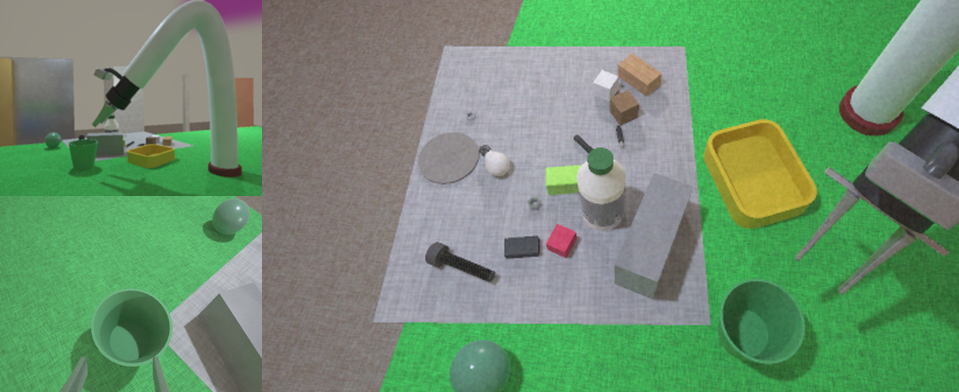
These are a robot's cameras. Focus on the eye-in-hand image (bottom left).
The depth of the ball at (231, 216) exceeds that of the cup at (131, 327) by 6 cm.
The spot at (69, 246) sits 36 cm from the camera.
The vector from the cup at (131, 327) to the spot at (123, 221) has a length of 24 cm.
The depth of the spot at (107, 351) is 21 cm.
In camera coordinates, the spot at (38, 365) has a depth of 25 cm.
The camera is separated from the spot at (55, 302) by 30 cm.
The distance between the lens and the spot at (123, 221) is 40 cm.
